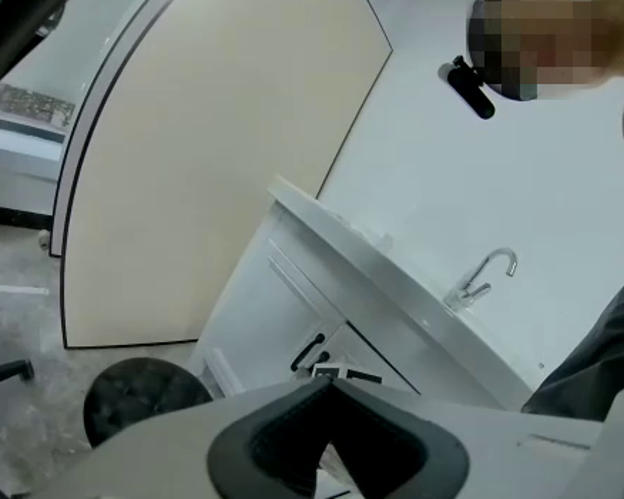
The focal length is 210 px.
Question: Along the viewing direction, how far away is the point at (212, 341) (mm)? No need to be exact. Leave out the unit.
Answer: 629

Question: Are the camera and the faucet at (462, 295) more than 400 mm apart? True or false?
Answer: true

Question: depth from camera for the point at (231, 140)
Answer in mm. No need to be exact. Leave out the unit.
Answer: 674

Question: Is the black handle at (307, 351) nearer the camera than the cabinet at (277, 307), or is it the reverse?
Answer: black handle

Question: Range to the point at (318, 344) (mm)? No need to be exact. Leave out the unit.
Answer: 423

